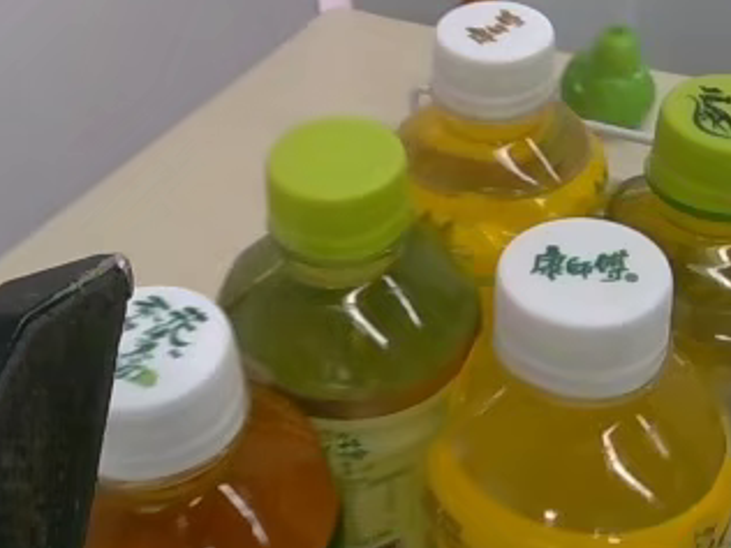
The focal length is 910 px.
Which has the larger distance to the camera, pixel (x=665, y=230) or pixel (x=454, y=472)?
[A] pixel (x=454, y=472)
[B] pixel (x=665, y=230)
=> B
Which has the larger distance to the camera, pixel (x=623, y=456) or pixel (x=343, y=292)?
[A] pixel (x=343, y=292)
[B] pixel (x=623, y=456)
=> A
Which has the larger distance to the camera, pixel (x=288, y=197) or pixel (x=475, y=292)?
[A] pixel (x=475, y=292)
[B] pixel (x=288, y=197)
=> A
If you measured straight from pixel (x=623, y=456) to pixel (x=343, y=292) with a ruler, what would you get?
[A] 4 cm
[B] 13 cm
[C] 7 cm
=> C
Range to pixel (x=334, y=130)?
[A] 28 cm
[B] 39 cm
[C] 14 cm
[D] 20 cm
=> D
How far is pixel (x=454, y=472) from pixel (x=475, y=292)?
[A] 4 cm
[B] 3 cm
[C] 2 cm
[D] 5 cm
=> D
